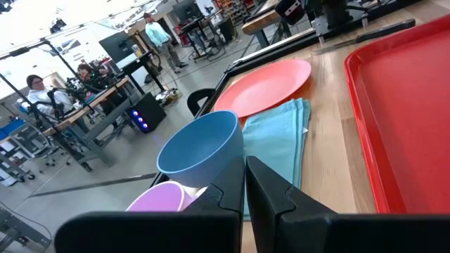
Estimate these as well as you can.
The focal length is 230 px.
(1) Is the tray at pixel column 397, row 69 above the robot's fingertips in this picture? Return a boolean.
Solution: true
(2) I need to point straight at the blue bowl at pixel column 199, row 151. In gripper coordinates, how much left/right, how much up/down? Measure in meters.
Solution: left by 0.063 meters, down by 0.134 meters
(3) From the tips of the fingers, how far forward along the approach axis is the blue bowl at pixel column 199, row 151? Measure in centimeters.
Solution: ~29.6 centimeters
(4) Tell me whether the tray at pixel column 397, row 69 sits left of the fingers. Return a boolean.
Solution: false
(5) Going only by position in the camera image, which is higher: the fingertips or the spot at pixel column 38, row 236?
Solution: the fingertips
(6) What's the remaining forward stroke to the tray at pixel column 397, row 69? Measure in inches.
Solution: ~11.3 inches
